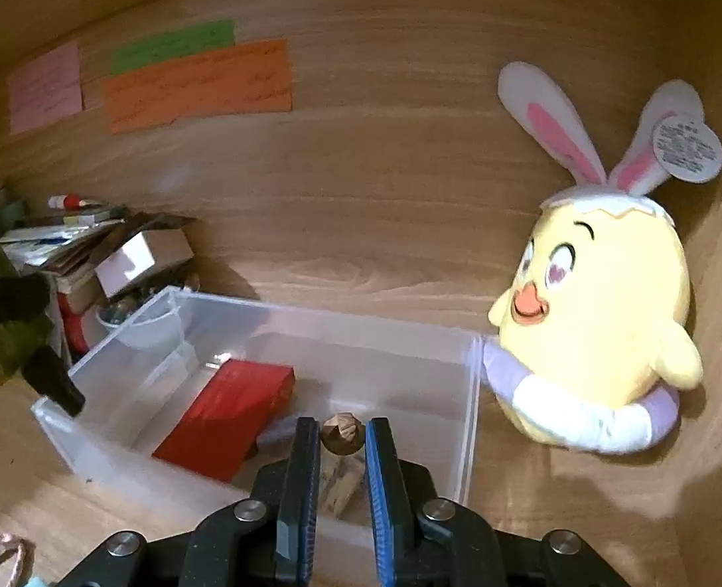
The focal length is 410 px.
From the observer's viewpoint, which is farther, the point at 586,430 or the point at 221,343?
the point at 221,343

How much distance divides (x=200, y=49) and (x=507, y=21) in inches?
10.17

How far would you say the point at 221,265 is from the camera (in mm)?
403

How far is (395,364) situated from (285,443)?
9.8cm

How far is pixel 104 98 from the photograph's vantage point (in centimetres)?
33.1

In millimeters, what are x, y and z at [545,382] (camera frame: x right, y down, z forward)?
(105, 48, 213)

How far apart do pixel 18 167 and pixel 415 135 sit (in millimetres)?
491

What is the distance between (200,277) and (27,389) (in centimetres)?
23.0

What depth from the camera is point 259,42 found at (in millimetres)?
294

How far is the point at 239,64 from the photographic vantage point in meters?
0.30

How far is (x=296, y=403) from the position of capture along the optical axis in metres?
0.31

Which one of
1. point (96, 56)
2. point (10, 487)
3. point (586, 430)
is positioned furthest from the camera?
point (96, 56)

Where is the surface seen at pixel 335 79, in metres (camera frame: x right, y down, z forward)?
(-0.018, -0.175, 0.303)

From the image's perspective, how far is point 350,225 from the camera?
0.36 m

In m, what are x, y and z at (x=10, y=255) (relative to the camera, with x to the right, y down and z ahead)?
(-0.324, -0.044, 0.278)

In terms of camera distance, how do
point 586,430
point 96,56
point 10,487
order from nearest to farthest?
point 586,430, point 10,487, point 96,56

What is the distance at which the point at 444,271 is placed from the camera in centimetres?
36.7

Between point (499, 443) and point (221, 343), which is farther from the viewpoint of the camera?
point (221, 343)

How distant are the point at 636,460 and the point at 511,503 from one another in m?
0.12

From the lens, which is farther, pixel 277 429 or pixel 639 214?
pixel 277 429

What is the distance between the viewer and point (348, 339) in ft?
0.98

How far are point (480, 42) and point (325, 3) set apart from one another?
125 millimetres

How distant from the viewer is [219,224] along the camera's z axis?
382 millimetres
